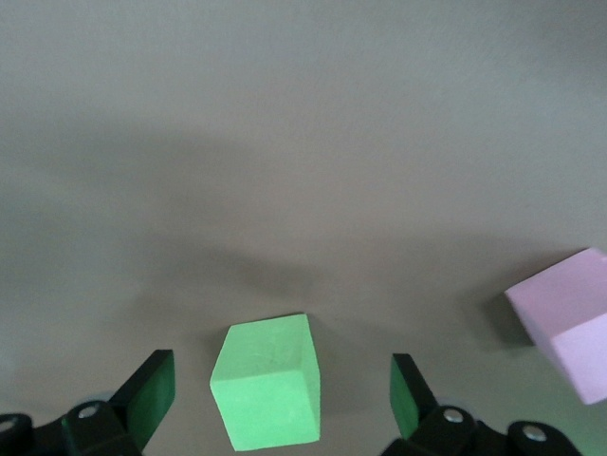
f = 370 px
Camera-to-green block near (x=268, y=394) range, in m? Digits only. 0.217
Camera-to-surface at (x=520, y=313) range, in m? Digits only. 0.261
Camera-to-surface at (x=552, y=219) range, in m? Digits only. 0.244
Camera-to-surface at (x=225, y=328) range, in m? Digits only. 0.288
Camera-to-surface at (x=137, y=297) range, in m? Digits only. 0.283
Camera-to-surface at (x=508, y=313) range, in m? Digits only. 0.270
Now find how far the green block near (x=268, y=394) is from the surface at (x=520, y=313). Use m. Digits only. 0.184
